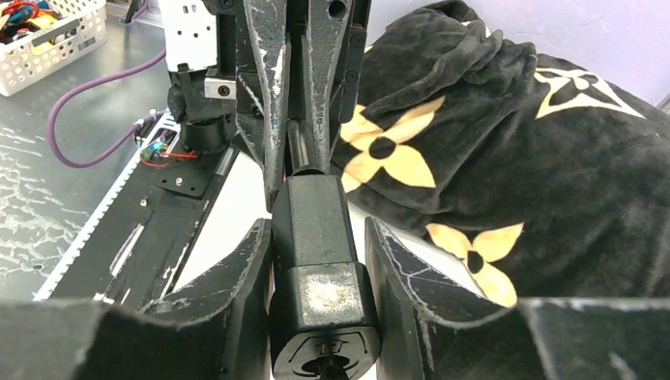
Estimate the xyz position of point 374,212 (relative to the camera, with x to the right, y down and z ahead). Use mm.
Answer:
(54, 30, 578)

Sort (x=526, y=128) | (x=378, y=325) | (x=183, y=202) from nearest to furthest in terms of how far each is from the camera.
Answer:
(x=378, y=325), (x=526, y=128), (x=183, y=202)

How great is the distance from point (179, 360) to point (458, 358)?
0.03 m

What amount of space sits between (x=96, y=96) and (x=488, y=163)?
0.59m

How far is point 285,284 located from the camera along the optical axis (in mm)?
103

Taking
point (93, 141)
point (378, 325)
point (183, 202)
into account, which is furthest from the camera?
point (93, 141)

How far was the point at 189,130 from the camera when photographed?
56.7cm

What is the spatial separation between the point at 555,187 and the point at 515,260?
0.10 metres

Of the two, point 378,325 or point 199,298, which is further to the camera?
point 378,325

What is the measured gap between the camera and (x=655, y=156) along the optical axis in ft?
1.50

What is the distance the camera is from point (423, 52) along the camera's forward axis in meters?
0.55

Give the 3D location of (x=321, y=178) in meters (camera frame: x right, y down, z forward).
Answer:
(-0.004, -0.004, 0.125)

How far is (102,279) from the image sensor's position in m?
0.47

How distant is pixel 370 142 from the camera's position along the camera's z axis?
53.0 centimetres

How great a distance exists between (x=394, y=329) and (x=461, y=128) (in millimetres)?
436

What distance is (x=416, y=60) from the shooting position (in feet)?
1.79

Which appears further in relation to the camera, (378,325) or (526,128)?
(526,128)

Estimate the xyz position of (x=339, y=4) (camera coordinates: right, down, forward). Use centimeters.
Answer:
(0.2, -7.4, 16.5)

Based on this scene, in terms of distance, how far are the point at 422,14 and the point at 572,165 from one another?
0.33m

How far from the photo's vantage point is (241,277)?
91 mm

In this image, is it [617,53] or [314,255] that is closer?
[314,255]

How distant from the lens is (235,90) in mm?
214

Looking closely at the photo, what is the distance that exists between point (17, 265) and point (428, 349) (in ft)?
1.81
